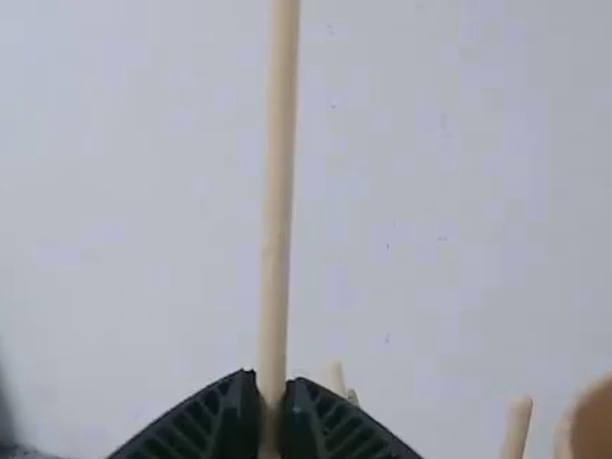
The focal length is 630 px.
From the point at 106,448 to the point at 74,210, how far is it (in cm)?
18.8

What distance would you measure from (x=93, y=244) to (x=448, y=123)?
0.24m

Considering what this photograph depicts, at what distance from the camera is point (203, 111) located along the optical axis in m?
0.34

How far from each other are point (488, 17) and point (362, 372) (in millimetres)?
195

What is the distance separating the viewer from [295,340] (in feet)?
1.20

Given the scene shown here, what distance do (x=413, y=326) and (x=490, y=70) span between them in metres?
0.13

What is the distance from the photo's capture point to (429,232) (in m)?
0.31

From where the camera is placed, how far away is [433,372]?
0.34 m

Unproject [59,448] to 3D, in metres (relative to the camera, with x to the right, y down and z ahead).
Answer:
(-0.194, 0.172, 0.490)

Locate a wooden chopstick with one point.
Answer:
(277, 167)

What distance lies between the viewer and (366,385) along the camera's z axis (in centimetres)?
35.5

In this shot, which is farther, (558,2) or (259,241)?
(259,241)

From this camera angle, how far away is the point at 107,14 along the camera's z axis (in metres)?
0.35

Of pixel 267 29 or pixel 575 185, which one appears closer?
pixel 575 185

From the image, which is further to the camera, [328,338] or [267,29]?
[328,338]

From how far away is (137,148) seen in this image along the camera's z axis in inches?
14.53

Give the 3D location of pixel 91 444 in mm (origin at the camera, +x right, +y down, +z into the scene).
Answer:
(-163, 163, 474)

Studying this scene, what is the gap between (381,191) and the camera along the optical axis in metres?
0.32
